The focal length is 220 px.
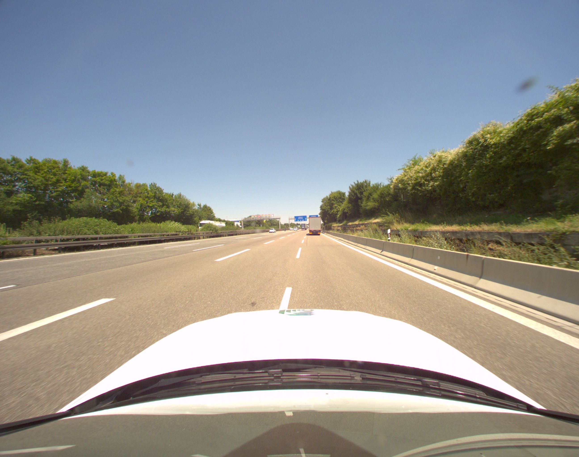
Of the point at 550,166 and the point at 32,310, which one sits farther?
the point at 550,166

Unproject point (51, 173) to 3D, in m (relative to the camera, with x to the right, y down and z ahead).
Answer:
(-39.09, -8.60, 34.98)

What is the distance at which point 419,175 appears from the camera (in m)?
13.6

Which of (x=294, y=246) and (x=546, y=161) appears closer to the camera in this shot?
(x=546, y=161)

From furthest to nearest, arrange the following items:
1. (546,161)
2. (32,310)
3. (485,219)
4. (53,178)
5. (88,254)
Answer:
(53,178) → (88,254) → (485,219) → (546,161) → (32,310)

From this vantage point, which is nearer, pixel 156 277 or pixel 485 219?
pixel 156 277

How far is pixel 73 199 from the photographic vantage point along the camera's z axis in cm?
4205

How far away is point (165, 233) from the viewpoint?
2517 cm

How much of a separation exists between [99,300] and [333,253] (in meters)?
11.1

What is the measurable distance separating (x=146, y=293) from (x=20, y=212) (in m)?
44.5

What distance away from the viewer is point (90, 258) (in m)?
12.0

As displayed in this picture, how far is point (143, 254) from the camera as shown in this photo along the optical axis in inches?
541

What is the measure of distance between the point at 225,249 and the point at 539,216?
1646 cm

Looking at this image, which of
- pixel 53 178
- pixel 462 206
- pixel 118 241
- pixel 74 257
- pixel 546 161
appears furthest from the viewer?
pixel 53 178

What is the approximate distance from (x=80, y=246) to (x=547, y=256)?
78.2ft

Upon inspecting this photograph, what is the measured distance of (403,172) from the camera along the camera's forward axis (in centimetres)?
1578

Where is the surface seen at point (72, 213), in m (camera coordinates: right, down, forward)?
(-38.58, -2.31, 37.73)

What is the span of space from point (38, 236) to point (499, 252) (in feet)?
81.5

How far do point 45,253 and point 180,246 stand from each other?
831 centimetres

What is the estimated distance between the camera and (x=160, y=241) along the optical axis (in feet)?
86.9

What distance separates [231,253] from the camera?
14.1m

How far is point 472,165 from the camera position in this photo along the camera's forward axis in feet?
30.6

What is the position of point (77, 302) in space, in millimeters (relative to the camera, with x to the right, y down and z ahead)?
(-4711, 1618, 4733)
